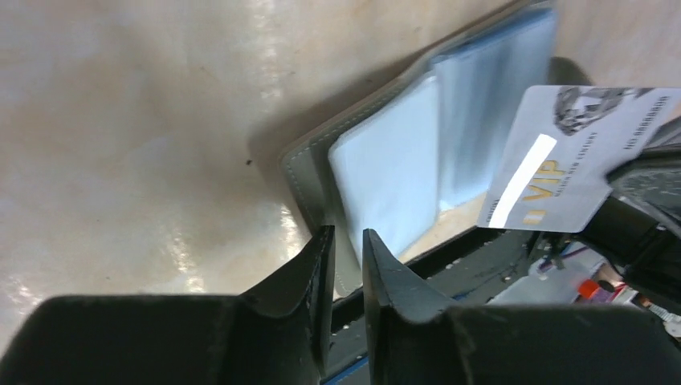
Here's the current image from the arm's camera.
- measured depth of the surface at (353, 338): 25.6 centimetres
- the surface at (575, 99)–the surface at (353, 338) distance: 20.7 centimetres
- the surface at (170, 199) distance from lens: 11.8 centimetres
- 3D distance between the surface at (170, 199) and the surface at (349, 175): 6.5 centimetres
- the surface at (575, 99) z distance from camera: 13.1 centimetres
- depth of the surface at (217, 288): 15.3 centimetres
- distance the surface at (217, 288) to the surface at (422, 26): 14.1 centimetres
